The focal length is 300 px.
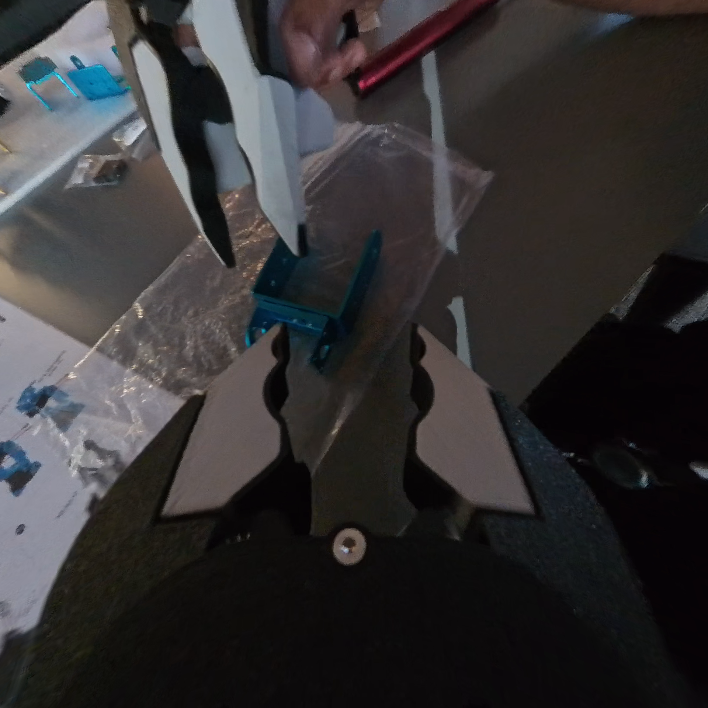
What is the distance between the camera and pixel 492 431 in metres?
0.079

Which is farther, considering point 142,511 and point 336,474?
point 336,474

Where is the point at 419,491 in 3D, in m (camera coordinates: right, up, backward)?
(0.017, -0.035, -0.075)

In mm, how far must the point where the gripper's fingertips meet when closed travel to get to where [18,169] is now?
407

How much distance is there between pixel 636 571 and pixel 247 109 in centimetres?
23.5

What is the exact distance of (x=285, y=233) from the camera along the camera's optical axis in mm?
138

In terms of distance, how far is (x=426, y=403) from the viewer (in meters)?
0.101

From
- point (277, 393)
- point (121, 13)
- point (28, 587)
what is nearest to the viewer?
point (277, 393)

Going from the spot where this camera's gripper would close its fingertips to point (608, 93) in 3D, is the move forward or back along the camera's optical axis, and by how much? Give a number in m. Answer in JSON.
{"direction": "forward", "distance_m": 0.059}

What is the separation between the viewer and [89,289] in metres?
0.227

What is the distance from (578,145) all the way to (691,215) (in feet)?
0.262

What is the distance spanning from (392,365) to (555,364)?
0.083 meters

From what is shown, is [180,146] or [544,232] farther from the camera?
[544,232]

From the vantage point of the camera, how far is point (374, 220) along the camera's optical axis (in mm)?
205

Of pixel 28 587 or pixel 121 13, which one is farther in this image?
pixel 28 587

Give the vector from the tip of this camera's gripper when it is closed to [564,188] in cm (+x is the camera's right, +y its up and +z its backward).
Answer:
(13.4, 9.1, -3.6)

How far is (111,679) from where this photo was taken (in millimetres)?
38

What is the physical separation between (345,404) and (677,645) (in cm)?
15.3

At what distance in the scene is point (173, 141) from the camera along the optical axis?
14.9cm

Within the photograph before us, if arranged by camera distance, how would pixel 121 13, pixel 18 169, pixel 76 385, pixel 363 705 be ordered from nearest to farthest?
pixel 363 705
pixel 121 13
pixel 76 385
pixel 18 169

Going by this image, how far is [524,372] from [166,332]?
0.221m

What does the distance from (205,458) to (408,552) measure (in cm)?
5.0

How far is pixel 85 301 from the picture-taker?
223 millimetres

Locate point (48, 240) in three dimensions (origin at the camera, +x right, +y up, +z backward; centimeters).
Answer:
(-26.4, 9.8, -25.7)

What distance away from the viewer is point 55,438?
0.185m

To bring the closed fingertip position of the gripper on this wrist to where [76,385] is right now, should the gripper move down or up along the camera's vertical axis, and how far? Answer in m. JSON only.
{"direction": "down", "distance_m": 0.035}

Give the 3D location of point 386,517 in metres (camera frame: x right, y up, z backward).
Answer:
(0.015, -0.077, -0.140)
